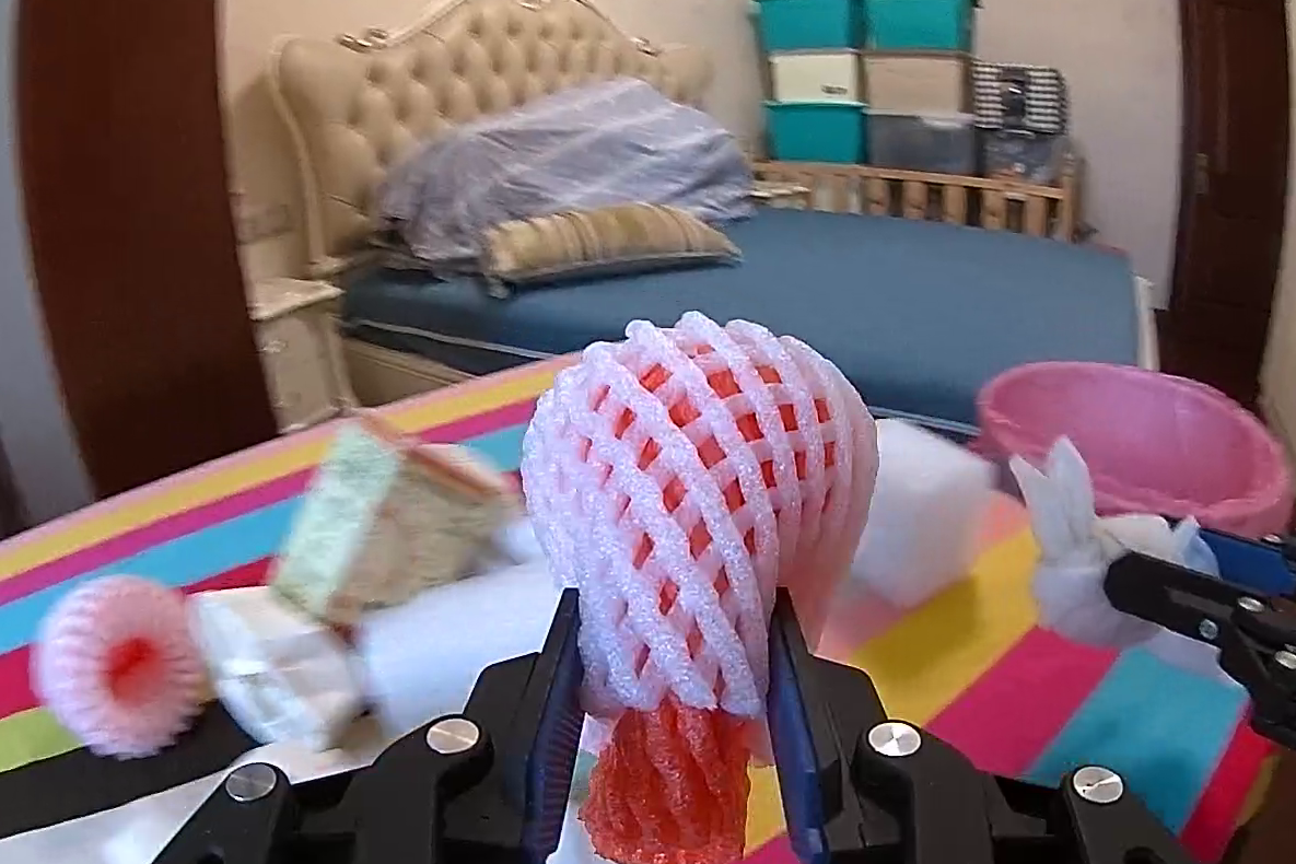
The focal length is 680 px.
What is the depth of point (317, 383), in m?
1.57
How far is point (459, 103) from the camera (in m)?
1.94
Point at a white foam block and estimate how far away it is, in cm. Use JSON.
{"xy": [934, 490], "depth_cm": 27.2}
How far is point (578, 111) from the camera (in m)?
1.87
